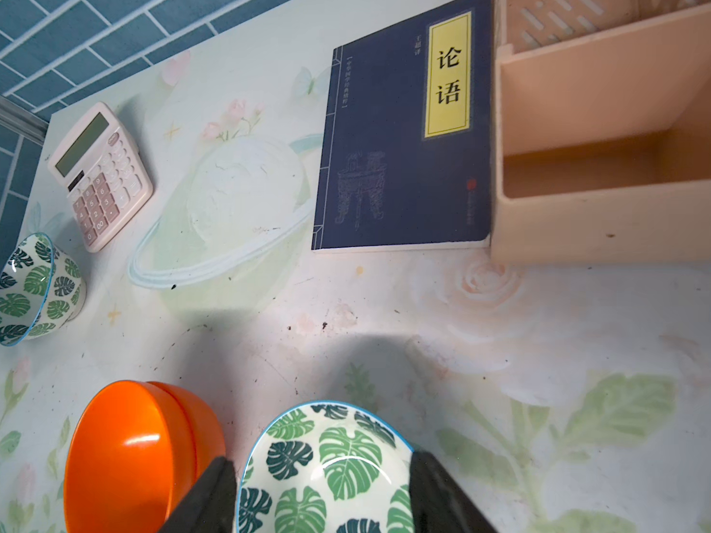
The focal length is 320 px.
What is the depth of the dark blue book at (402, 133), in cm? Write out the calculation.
Actual span ~ 19.1 cm
Edges: (401, 248), (403, 20)
Apparent span = sqrt((403 - 401)**2 + (248 - 20)**2) = 228 px
Depth = focal length * actual span / apparent span = 320 * 19.1 / 228 = 26.8 cm
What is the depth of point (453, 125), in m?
0.238
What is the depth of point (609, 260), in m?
0.182
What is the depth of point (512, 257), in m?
0.194
